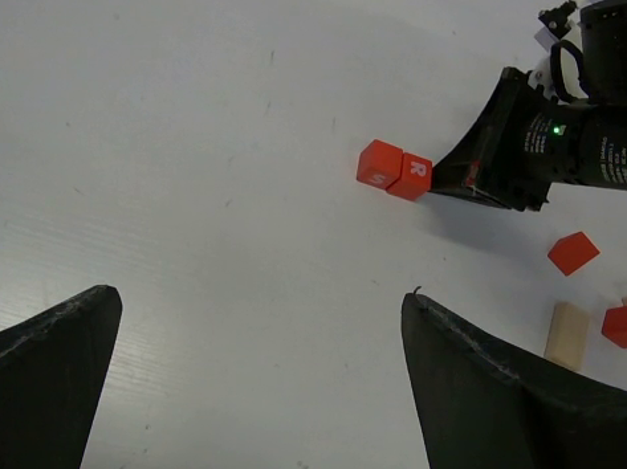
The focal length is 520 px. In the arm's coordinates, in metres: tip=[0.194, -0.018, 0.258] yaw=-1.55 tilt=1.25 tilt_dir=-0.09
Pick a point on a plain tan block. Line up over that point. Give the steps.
Plain tan block: pixel (571, 321)
Going straight down, the gripper lands at: (160, 379)
Error right in the picture ≈ 0.372 m
Error up in the picture ≈ 0.065 m
Picture right, in the arm's axes = (cos(yaw), sin(yaw)) = (cos(-1.55), sin(-1.55)) = (0.021, -1.000)
Picture up, in the arm's axes = (-sin(yaw), cos(yaw)) = (1.000, 0.021)
Move = error right × picture right + error up × picture up = 0.372 × (0.021, -1.000) + 0.065 × (1.000, 0.021) = (0.073, -0.371) m
New position = tip + move = (0.194, -0.018) + (0.073, -0.371) = (0.267, -0.389) m
Length of the move = √(0.073² + (-0.371)²) = 0.378 m
Lined up to begin with (within 0.02 m)? 0.378 ≥ 0.02, so no
